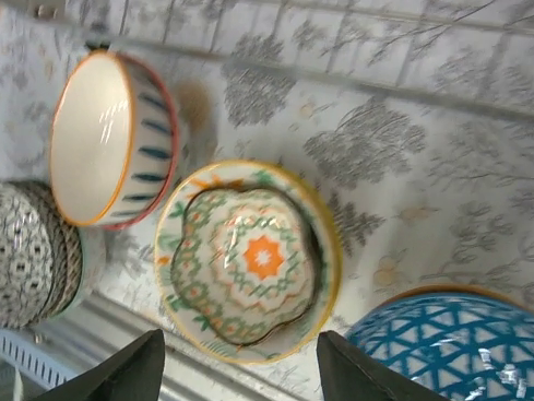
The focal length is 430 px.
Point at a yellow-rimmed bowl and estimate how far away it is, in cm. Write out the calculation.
Pixel: (241, 175)
Edges: (241, 363), (254, 162)
Size in the image = sqrt((254 - 241)**2 + (363 - 162)**2) = 201 px
Actual size ~ 11.8 cm
Distance from the camera = focal length * actual size / size in the image = 430 * 11.8 / 201 = 25.2 cm
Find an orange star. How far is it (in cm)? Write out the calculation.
Pixel: (263, 257)
Edges: (257, 239), (269, 276)
Size in the image = sqrt((269 - 257)**2 + (276 - 239)**2) = 39 px
Actual size ~ 2.5 cm
Distance from the camera = focal length * actual size / size in the image = 430 * 2.5 / 39 = 27.6 cm
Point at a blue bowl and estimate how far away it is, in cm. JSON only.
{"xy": [486, 355], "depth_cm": 14.5}
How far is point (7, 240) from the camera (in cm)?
31.5
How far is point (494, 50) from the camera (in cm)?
23.2
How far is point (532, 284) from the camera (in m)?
0.239
